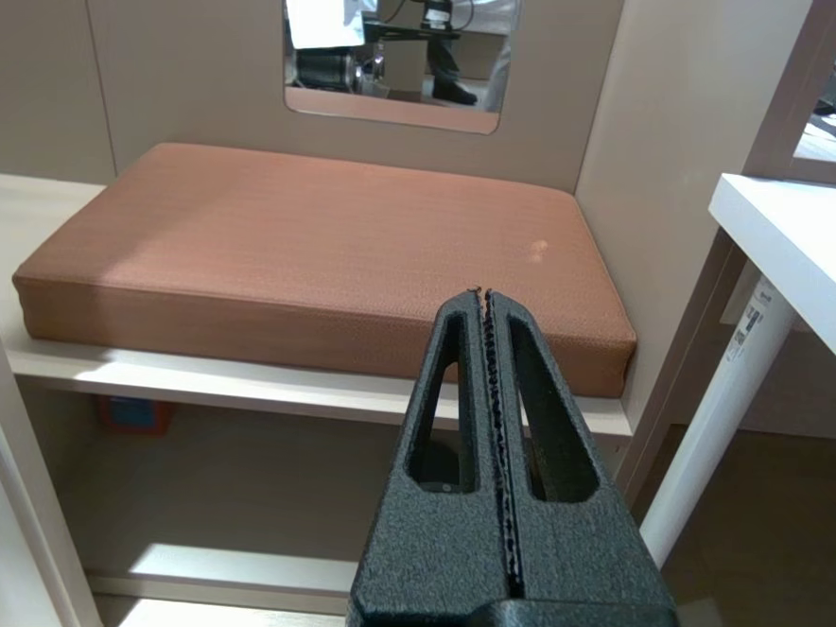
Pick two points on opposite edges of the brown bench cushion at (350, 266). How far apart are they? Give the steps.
Real size: about 66.6 cm
Edges: (52, 235), (616, 294)
Size in the image = sqrt((616 - 52)^2 + (294 - 235)^2) = 567 px
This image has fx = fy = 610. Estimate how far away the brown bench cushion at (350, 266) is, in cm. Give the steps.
Distance = focal length * real size / size in the image = 610 * 66.6 / 567 = 71.7 cm
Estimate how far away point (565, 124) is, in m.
0.968
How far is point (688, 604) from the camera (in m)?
0.984
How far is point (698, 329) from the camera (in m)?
0.586
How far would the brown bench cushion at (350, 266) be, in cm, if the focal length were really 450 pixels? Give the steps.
Distance = focal length * real size / size in the image = 450 * 66.6 / 567 = 52.9 cm
